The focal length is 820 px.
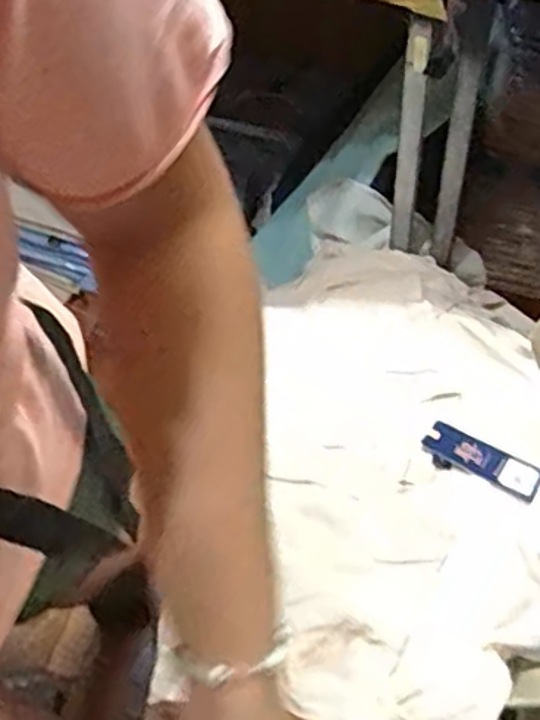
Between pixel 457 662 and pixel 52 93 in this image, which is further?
pixel 457 662

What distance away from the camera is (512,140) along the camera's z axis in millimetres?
1305

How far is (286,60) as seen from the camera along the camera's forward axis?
1373 mm

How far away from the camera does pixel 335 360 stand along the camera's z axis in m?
0.96

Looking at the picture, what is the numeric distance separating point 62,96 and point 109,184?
4.5 centimetres

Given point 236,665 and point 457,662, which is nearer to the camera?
point 236,665

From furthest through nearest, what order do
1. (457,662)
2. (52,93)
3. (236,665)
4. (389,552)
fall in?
(389,552)
(457,662)
(236,665)
(52,93)

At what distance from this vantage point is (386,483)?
86.1 cm

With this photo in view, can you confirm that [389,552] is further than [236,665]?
Yes

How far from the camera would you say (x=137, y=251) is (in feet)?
1.17

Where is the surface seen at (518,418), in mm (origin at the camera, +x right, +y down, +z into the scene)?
(266, 61, 881)

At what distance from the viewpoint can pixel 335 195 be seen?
112.0cm

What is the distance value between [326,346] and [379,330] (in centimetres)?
6.5

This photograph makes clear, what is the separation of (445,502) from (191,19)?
647 mm

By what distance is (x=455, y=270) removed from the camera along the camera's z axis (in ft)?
3.54

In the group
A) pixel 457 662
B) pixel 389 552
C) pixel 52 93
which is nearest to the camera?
pixel 52 93

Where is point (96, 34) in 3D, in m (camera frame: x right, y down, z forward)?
(-0.055, -0.103, 0.253)

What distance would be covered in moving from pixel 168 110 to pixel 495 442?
66.5 centimetres

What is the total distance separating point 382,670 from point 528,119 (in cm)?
88.1

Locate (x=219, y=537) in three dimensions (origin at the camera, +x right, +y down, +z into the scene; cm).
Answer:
(-2.0, 7.3, 37.1)

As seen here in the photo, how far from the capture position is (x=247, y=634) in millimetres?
370

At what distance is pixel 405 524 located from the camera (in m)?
0.83

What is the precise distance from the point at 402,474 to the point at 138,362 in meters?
0.54
